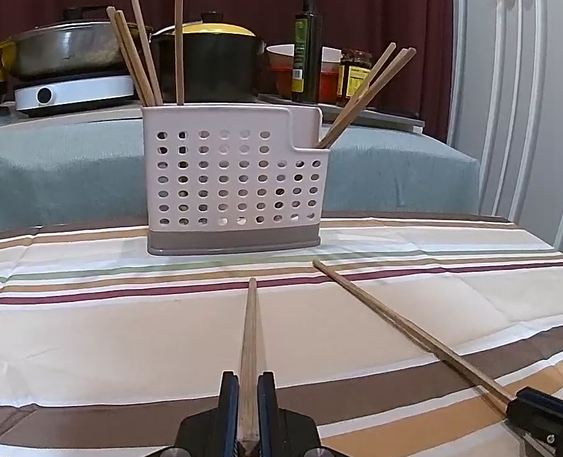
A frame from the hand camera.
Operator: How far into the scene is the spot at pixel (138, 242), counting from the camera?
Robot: Along the camera's viewing axis, the spot at pixel (138, 242) is 39.2 cm out.
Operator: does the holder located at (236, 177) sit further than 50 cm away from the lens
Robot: no
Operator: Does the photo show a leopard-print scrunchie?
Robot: no
